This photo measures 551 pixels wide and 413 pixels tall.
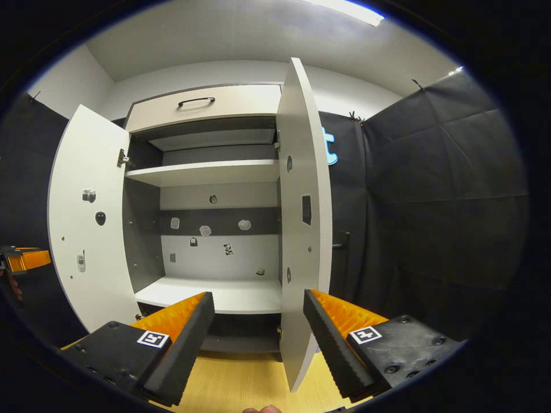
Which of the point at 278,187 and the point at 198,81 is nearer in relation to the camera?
the point at 278,187

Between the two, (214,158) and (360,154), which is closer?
(214,158)

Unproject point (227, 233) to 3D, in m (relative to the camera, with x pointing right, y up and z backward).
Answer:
(-0.193, -0.124, -0.710)

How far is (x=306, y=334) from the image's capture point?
0.201 m

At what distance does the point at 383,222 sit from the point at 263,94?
0.934 m

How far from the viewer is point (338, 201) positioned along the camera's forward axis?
102.4 cm

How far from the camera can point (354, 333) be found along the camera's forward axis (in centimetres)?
6.4

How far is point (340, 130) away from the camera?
1.098 metres

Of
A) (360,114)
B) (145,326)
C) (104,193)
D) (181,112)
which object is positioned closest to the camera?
(145,326)

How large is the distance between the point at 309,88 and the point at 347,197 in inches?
36.41

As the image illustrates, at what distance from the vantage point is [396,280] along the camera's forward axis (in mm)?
739

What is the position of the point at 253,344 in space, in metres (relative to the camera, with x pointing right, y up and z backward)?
(-0.059, -0.541, -0.466)

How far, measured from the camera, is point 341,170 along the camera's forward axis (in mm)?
1050

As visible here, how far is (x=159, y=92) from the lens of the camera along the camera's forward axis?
958 mm

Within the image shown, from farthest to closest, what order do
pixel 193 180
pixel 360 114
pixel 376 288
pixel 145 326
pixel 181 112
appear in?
pixel 360 114 > pixel 376 288 > pixel 193 180 > pixel 181 112 > pixel 145 326

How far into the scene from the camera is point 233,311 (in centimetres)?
40.9

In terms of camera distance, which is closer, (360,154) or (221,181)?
(221,181)

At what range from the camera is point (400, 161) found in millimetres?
813

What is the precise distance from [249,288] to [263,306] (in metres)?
0.156

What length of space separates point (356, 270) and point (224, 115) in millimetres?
1139

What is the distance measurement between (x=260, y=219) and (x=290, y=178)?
430 millimetres

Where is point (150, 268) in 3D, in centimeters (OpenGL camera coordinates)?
(-44.6, -25.3, -51.6)

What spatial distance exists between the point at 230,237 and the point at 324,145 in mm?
606
